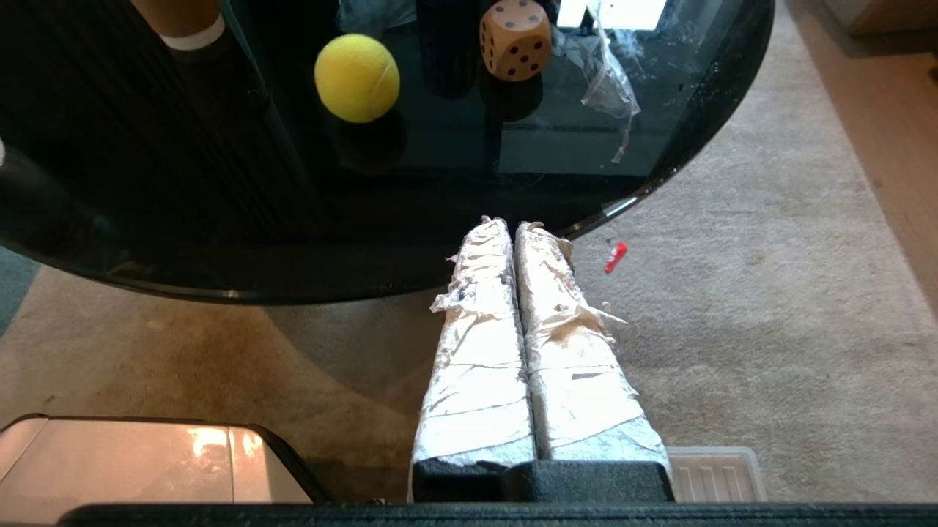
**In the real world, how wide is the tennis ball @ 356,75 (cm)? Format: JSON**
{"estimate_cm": 6.4}

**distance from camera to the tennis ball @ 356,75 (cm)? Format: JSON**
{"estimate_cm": 35.5}

